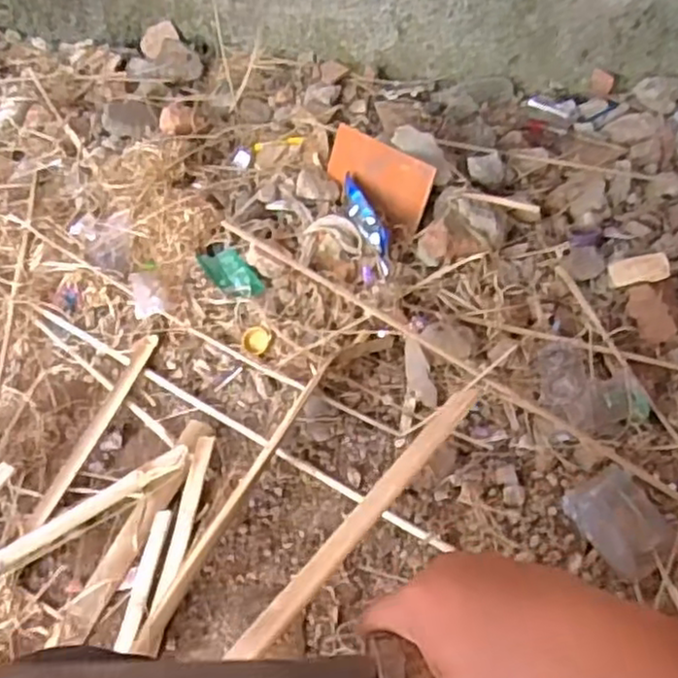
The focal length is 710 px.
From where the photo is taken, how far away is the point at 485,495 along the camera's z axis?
86.5 cm

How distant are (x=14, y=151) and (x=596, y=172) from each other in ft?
3.44

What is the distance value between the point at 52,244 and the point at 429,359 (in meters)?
0.62

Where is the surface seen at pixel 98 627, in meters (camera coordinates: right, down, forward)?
(-0.269, 0.324, 0.792)

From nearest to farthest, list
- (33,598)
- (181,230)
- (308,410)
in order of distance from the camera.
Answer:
(33,598)
(308,410)
(181,230)

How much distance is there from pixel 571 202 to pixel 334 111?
0.47 meters

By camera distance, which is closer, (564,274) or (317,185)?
(564,274)

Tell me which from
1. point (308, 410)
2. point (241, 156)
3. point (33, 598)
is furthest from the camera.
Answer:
point (241, 156)

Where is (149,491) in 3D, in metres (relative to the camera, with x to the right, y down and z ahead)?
(-0.239, 0.192, 0.890)

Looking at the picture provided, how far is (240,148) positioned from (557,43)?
0.62 metres

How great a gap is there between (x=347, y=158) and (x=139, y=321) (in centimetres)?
42.5

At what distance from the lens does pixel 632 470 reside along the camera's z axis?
0.87 meters

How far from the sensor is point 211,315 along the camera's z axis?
103.4cm

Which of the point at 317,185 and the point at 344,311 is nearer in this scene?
the point at 344,311

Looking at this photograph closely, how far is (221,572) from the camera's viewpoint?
82.9 cm

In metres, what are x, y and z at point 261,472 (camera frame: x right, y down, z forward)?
(-0.098, 0.169, 0.895)

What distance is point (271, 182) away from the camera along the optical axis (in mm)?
1180

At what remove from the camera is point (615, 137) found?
1.28 metres

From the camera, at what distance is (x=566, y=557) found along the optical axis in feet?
2.68

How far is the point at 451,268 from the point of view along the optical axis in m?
1.02

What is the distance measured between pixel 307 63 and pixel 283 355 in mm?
724

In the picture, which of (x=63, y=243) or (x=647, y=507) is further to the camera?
(x=63, y=243)

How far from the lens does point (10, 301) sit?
1080mm
